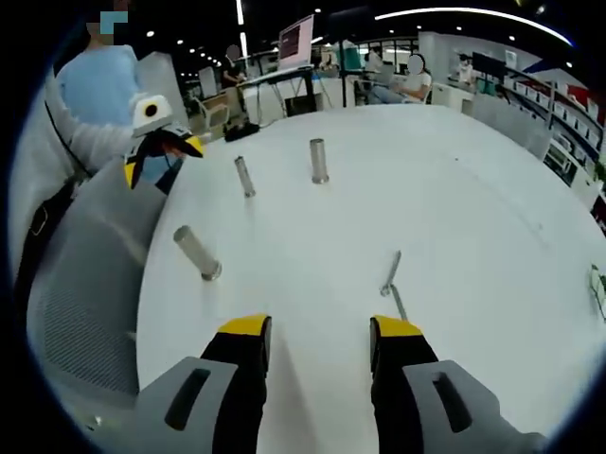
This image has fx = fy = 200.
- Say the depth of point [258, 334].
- 8.6 centimetres
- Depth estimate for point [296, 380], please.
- 12.2 centimetres
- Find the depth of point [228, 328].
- 8.8 centimetres
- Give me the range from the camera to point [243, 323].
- 9.4 centimetres
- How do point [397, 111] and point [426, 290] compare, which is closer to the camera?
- point [426, 290]
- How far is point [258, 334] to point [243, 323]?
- 1.2 centimetres
